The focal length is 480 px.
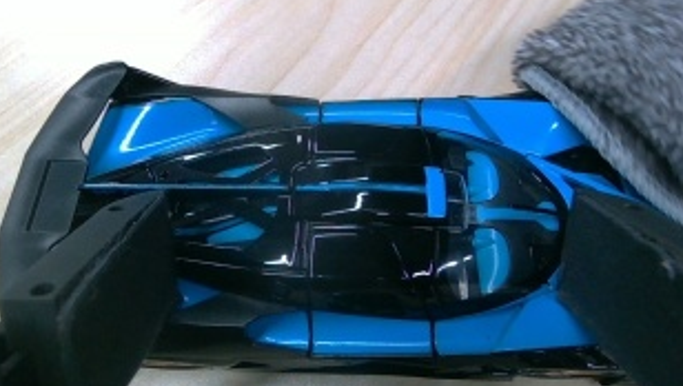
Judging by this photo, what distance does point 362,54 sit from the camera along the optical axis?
0.165 m

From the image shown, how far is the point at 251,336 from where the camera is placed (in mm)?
98

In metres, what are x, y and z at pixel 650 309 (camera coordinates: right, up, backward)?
(0.045, -0.017, -0.072)

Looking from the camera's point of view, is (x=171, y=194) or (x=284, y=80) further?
(x=284, y=80)

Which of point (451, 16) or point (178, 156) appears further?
point (451, 16)

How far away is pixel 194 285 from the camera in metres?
0.089

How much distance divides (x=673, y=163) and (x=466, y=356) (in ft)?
0.222

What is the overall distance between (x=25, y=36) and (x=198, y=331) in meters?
0.143

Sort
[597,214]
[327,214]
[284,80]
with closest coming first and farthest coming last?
[597,214] → [327,214] → [284,80]

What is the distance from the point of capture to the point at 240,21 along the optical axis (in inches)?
6.74

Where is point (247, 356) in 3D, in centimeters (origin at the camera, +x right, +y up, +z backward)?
(-2.0, -3.5, -10.2)

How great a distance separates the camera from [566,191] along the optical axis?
10.7cm

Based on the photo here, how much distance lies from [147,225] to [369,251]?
0.148 ft

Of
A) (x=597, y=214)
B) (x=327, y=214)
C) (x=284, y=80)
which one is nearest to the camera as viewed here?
(x=597, y=214)

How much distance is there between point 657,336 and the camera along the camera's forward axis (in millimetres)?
71

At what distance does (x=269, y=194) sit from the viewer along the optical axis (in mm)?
91

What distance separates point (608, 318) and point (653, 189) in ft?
0.162

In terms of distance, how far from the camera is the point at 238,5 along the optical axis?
0.572ft

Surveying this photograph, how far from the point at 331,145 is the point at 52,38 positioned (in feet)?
0.421

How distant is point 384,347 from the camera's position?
0.327ft

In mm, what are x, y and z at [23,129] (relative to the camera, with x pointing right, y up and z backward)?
(-103, 20, -150)

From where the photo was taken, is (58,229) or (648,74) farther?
(648,74)
